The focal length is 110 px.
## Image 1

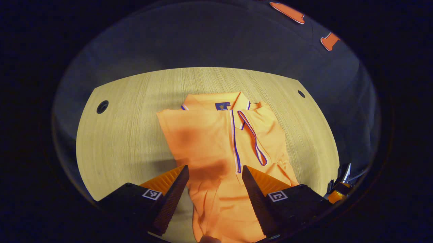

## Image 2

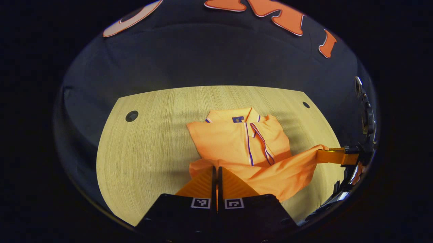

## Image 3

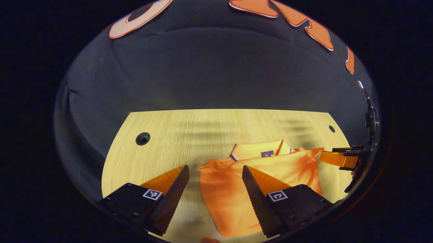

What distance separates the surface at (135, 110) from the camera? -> approximately 379 millimetres
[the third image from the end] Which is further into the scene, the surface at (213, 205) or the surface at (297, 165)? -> the surface at (297, 165)
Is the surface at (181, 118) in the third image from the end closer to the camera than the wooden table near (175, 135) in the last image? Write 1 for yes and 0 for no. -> 1
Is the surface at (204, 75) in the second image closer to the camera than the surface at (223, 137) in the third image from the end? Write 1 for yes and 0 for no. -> 0
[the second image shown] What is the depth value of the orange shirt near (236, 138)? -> approximately 293 millimetres
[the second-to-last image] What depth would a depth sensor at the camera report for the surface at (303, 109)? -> approximately 448 millimetres
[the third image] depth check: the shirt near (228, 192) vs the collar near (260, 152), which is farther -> the collar
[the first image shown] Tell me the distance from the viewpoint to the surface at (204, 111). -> approximately 249 millimetres
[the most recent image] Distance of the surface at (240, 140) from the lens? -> approximately 303 millimetres
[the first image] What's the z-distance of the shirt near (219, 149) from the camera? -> approximately 212 millimetres
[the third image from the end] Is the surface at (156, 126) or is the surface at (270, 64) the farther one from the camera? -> the surface at (270, 64)
